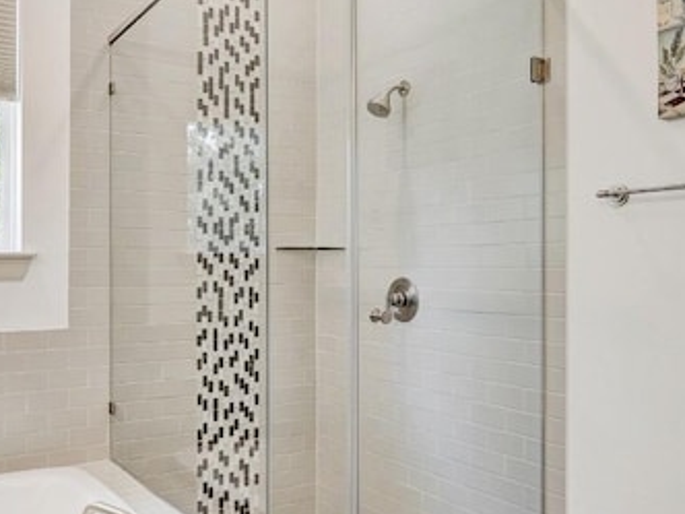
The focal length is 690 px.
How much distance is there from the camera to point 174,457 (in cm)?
228

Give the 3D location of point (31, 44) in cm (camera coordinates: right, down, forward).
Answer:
(-113, -77, 242)

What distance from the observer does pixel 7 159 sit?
242 cm

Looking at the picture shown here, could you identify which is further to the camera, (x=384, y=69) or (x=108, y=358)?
(x=108, y=358)

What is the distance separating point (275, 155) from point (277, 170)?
4 centimetres

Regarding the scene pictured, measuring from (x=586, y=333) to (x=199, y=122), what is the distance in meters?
1.35

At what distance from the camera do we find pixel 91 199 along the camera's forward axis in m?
2.56

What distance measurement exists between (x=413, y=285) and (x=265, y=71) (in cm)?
77

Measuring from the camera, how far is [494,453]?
7.31 feet

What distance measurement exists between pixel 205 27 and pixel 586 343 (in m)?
1.52

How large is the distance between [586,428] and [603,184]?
71cm

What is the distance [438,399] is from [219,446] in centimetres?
69

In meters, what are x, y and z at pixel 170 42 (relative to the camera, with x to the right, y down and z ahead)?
(-0.60, -0.74, 2.36)

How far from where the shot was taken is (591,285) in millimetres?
2106

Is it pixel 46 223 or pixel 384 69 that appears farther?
pixel 46 223

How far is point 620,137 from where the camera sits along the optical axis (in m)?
2.03

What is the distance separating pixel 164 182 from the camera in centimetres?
234

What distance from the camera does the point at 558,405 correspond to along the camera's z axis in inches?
86.5

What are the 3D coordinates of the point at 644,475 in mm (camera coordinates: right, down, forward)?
(809, 594, 1966)

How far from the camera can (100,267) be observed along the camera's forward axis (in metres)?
2.59
